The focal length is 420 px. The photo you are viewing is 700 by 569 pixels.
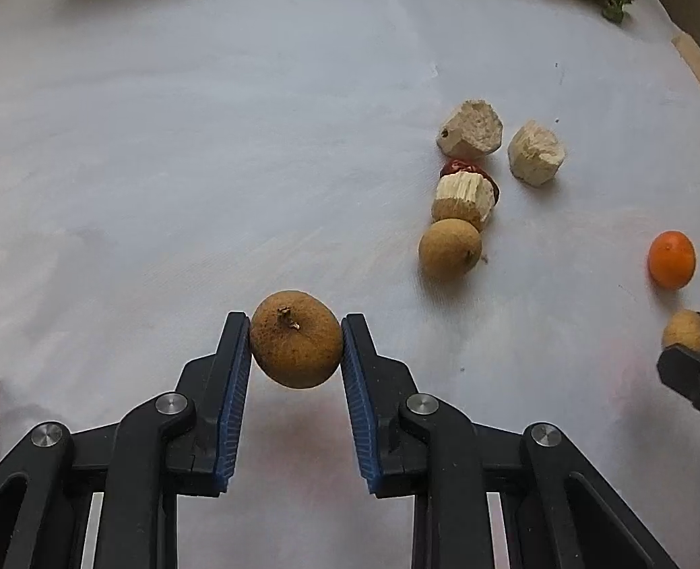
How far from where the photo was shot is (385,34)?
217mm

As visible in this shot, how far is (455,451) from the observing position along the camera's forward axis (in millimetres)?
72

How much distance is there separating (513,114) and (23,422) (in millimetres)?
286

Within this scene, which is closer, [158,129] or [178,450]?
[178,450]

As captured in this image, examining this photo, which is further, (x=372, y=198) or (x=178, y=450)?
(x=372, y=198)

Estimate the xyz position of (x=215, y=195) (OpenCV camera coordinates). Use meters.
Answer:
(-0.057, -0.037, 0.168)

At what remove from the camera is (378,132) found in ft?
0.626

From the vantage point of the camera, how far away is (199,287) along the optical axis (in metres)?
0.155

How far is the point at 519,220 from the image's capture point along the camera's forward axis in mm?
188

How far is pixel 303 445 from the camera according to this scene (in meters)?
0.143

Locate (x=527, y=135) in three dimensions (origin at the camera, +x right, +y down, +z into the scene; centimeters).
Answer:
(9.1, -7.0, 18.5)

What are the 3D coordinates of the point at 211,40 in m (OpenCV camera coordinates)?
(-0.076, -0.137, 0.197)

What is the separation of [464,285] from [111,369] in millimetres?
146

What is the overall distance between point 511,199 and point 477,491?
0.159m

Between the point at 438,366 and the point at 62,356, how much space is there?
150 mm

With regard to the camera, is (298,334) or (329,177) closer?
(298,334)

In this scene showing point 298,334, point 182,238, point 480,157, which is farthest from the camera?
point 480,157

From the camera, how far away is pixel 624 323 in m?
0.180

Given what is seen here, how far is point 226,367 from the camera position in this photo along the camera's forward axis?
3.68 inches

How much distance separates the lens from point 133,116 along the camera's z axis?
0.571 ft

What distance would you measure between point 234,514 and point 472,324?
0.118 meters

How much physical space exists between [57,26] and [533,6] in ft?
1.197

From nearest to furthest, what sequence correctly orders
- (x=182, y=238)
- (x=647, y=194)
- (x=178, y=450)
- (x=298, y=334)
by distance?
(x=178, y=450), (x=298, y=334), (x=182, y=238), (x=647, y=194)
